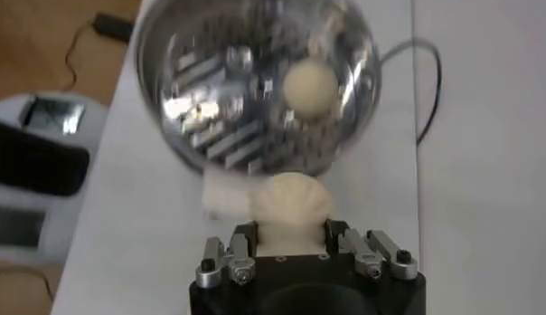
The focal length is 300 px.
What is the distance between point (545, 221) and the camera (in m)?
0.60

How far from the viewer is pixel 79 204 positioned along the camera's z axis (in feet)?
3.12

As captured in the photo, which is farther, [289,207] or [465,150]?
[465,150]

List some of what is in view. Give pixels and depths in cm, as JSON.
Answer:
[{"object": "steamed baozi", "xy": [293, 208], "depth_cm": 23.1}]

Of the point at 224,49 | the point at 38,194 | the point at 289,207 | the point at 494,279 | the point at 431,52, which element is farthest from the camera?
the point at 38,194

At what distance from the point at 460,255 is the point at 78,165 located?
1.09m

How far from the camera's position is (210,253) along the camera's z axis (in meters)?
0.17

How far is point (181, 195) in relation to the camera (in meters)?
0.52

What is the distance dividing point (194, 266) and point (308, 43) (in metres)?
0.40

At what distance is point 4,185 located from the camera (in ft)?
2.73

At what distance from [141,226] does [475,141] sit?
672mm

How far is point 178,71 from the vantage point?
16.33 inches

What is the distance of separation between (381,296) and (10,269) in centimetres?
142.7

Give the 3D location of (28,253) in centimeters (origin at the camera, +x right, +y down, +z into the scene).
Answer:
(-73.6, 28.9, 89.3)

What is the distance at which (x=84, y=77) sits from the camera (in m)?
1.34

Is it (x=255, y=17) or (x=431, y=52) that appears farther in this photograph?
(x=431, y=52)

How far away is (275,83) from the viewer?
0.42m

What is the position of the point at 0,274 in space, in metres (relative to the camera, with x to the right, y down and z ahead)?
(-0.983, 0.422, 1.073)
